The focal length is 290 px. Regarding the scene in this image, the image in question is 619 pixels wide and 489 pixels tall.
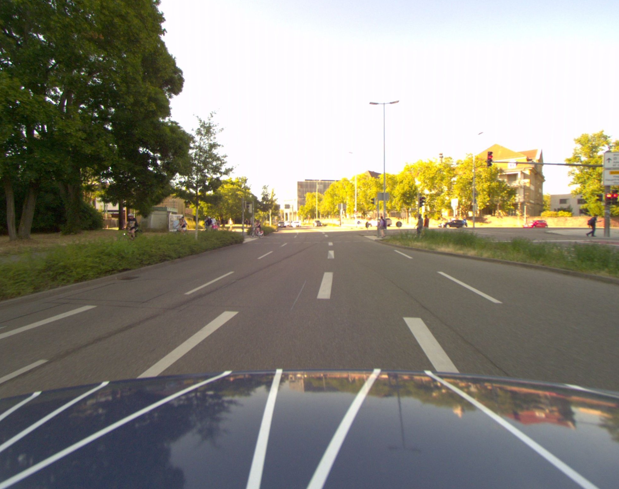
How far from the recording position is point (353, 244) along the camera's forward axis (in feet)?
63.8

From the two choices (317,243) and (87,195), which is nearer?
(317,243)

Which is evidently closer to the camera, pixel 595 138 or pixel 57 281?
pixel 57 281

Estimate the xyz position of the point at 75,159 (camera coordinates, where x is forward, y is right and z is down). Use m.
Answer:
(15.82, -14.25, -5.15)

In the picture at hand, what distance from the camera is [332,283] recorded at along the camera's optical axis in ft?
26.3

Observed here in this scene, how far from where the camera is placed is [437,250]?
14683mm

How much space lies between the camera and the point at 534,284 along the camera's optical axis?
7.72 m

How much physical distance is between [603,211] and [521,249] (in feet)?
258

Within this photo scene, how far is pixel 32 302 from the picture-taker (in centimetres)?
566

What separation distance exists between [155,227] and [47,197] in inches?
369

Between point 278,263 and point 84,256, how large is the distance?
6574 millimetres

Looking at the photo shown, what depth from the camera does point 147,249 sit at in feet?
32.8

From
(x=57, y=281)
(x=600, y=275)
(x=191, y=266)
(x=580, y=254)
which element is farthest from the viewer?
(x=191, y=266)

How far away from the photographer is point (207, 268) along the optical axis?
34.2ft

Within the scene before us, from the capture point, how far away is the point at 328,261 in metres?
11.9

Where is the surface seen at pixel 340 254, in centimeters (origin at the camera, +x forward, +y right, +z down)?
(1441, 139, 45)

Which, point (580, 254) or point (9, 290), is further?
point (580, 254)

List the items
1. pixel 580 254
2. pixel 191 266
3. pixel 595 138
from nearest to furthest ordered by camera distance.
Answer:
pixel 580 254, pixel 191 266, pixel 595 138

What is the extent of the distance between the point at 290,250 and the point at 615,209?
83265 mm

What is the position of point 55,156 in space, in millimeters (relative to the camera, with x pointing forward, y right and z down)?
(11557, -11367, -3883)

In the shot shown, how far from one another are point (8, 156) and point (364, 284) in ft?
47.4

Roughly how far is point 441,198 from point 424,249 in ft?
235

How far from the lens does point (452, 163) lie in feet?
267
